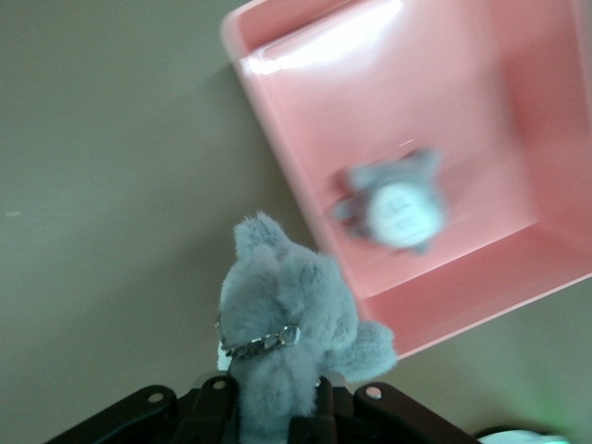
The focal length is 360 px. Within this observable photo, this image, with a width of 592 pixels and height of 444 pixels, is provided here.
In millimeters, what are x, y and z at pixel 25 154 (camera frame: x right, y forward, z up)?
(-265, 344, 67)

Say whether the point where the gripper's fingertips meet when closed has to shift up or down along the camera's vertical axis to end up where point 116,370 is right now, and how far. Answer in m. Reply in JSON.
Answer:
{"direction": "down", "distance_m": 0.117}

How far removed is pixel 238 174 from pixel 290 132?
0.068 m

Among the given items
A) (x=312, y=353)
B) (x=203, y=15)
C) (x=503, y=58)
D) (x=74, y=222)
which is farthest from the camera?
(x=74, y=222)

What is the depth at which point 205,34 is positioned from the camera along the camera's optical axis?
1.066 feet

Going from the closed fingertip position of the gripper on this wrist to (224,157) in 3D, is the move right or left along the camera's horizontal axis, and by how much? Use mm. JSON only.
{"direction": "left", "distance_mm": 64}

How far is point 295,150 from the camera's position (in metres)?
0.365

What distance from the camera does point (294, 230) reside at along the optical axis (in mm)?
391

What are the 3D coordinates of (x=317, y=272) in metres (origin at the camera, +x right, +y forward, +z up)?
(0.009, 0.166, -0.023)

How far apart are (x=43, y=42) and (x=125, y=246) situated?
0.202m

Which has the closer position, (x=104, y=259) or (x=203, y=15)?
(x=203, y=15)

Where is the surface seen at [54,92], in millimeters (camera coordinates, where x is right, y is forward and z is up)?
(-227, 329, 122)

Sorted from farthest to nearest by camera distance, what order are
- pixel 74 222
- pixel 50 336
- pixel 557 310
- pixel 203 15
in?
1. pixel 557 310
2. pixel 50 336
3. pixel 74 222
4. pixel 203 15

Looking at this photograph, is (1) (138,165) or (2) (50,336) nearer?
(1) (138,165)

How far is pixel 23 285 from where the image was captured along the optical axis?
0.385 m

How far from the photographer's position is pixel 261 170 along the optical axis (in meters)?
0.368

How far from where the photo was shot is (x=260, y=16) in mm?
259

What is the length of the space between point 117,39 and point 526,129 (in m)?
0.402

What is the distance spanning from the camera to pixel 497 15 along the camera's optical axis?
1.068 ft

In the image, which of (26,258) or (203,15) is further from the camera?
(26,258)

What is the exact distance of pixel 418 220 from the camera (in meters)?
0.322

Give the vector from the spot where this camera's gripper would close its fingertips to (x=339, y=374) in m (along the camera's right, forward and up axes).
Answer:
(0.031, 0.007, -0.013)

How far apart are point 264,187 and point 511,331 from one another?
367 mm

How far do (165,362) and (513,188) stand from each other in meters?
0.452

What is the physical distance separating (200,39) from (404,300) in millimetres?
338

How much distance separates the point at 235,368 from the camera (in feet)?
0.419

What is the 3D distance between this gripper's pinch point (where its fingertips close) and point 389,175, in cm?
21.1
